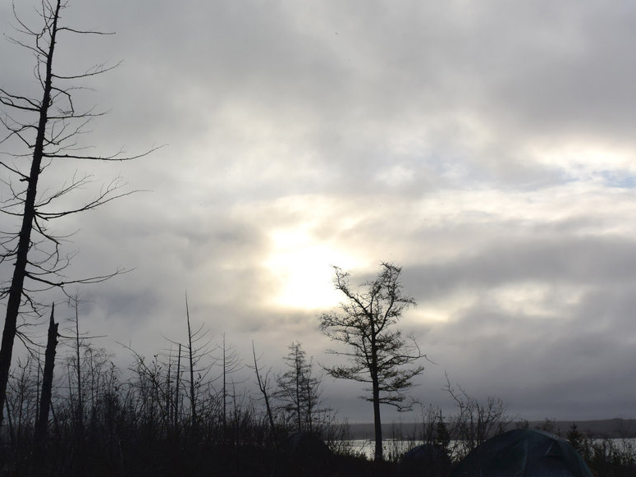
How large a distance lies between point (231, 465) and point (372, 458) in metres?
5.77

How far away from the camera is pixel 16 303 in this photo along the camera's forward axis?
13.3 m

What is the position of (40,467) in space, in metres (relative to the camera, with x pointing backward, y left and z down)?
(-12.16, 5.39, 4.47)

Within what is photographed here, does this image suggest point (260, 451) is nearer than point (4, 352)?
No

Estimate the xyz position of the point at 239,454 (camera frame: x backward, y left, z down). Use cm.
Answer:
(-1560, 198, 544)

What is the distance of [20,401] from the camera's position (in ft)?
67.6

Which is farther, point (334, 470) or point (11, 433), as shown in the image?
point (334, 470)

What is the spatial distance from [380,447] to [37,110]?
19.7m

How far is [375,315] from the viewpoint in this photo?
3247cm

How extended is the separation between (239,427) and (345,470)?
3.07m

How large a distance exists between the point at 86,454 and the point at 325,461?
19.6ft

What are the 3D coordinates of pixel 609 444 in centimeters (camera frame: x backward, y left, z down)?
(-2136, -1014, 719)

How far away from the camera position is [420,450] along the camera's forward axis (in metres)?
19.2

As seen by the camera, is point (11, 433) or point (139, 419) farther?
point (139, 419)

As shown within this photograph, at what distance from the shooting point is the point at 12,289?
1333 centimetres

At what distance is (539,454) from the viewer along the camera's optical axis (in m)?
15.5

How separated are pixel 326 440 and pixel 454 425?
6223 mm

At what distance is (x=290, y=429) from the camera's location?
18.1 metres

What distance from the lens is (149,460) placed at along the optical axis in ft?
48.2

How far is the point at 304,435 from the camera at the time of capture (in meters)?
17.1

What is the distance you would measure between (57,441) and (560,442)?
12.1m
